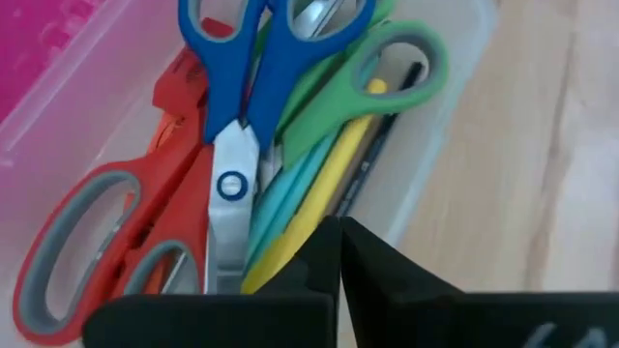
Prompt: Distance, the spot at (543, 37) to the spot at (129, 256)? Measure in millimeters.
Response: That's roughly 233 mm.

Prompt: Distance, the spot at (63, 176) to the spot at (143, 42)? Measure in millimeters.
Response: That's roughly 64 mm.

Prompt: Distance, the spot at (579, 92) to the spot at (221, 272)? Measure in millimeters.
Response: That's roughly 209 mm.

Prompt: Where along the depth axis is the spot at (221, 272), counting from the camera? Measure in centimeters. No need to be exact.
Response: 11 cm, roughly.

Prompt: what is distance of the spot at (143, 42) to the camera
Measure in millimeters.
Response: 134 mm, roughly.

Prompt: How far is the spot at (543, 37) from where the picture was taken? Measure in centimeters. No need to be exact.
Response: It's roughly 18 cm from the lens.

